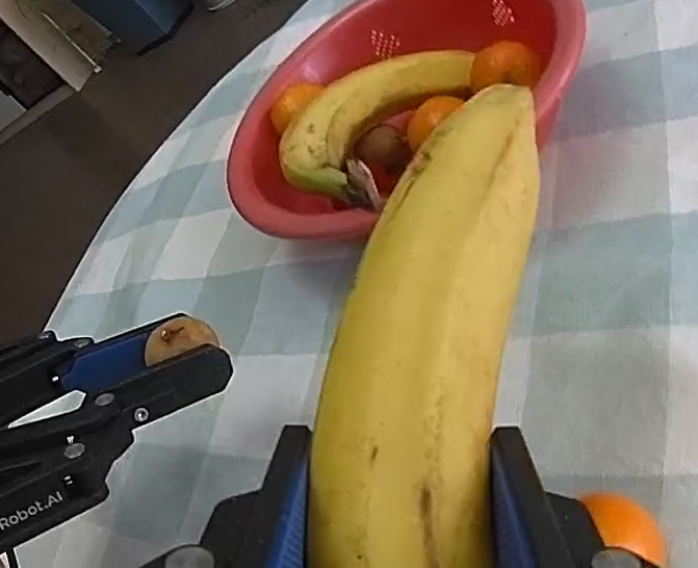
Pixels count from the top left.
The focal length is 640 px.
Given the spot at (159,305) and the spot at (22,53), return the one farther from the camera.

spot at (22,53)

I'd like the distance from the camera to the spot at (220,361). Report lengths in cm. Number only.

22.8

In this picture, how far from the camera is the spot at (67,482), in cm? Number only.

16.6

